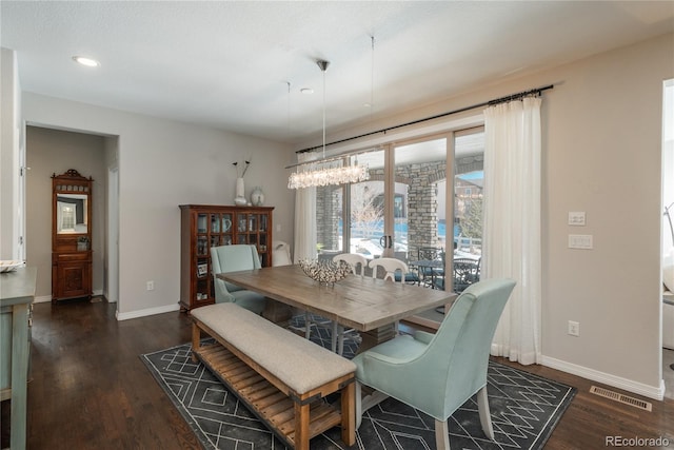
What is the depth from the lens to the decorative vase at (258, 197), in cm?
494.5
